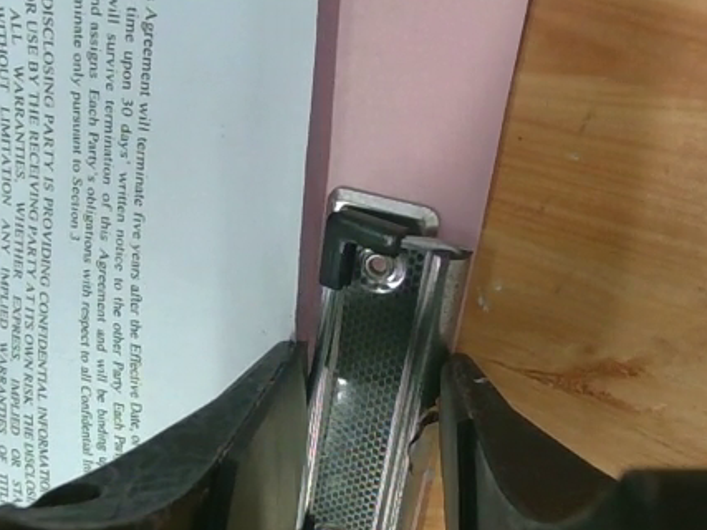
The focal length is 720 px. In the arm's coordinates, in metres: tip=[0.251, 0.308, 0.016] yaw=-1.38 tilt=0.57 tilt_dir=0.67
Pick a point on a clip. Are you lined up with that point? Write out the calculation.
Clip: pixel (368, 414)
Spot straight below the gripper: (391, 363)
Gap right in the image ≈ -0.004 m
Gap up in the image ≈ -0.010 m
Image right, in the arm's axes = (cos(yaw), sin(yaw)) = (cos(-1.38), sin(-1.38)) = (0.190, -0.982)
Image up, in the arm's axes = (-sin(yaw), cos(yaw)) = (0.982, 0.190)
Move = gap right × image right + gap up × image up = -0.004 × (0.190, -0.982) + (-0.010) × (0.982, 0.190) = (-0.011, 0.002) m
Goal = tip + move = (0.251, 0.308) + (-0.011, 0.002) = (0.240, 0.310) m
Distance to move = √((-0.011)² + 0.002²) = 0.011 m
Lined up (within 0.02 m)? 0.011 < 0.02, so yes
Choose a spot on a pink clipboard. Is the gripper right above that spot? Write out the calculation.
Pink clipboard: pixel (421, 0)
Spot straight below the gripper: (391, 363)
Gap right in the image ≈ 0.005 m
Gap up in the image ≈ 0.070 m
Image right, in the arm's axes = (cos(yaw), sin(yaw)) = (cos(-1.38), sin(-1.38)) = (0.190, -0.982)
Image up, in the arm's axes = (-sin(yaw), cos(yaw)) = (0.982, 0.190)
Move = gap right × image right + gap up × image up = 0.005 × (0.190, -0.982) + 0.070 × (0.982, 0.190) = (0.070, 0.008) m
Goal = tip + move = (0.251, 0.308) + (0.070, 0.008) = (0.321, 0.316) m
Distance to move = √(0.070² + 0.008²) = 0.070 m
Lined up (within 0.02 m)? 0.070 ≥ 0.02, so no
